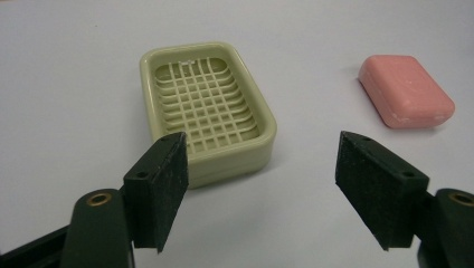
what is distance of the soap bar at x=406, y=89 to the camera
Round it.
21 centimetres.
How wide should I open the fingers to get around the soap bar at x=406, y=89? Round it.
8 centimetres.
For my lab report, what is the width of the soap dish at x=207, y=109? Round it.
8 centimetres.
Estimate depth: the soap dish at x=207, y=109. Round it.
19 centimetres.
